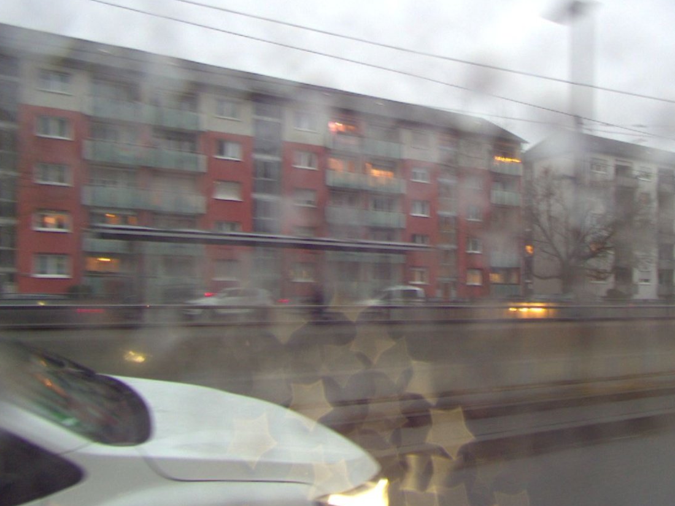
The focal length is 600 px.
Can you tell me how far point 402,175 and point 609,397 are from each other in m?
41.9

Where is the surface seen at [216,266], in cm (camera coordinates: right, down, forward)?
(-809, 89, 4108)

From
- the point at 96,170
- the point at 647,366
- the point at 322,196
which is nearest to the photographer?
the point at 647,366

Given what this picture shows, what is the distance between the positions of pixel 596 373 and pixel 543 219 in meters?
58.1

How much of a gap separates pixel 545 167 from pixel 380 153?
17836 mm

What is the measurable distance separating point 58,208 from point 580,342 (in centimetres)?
3578

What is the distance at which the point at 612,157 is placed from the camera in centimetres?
6093

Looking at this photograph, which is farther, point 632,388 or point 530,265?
point 530,265

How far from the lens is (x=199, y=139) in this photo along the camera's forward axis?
4067 cm

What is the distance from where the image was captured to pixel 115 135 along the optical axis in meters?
39.7

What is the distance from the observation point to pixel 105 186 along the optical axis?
37581mm

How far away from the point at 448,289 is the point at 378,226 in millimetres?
8024

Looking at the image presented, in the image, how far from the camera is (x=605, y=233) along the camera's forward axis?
50.3m

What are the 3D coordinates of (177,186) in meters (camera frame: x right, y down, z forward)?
(-10.65, -4.29, 41.23)

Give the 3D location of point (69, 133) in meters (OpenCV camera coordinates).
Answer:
(-15.88, -6.80, 37.06)

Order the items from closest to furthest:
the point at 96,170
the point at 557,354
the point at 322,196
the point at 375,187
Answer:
1. the point at 557,354
2. the point at 96,170
3. the point at 322,196
4. the point at 375,187

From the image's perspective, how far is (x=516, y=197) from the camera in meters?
53.6

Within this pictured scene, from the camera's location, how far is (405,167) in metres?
48.2

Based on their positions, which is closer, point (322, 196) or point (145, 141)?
point (145, 141)

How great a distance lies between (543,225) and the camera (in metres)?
61.7

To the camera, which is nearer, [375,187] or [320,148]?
[320,148]

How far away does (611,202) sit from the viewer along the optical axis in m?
48.9

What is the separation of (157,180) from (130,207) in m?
2.84
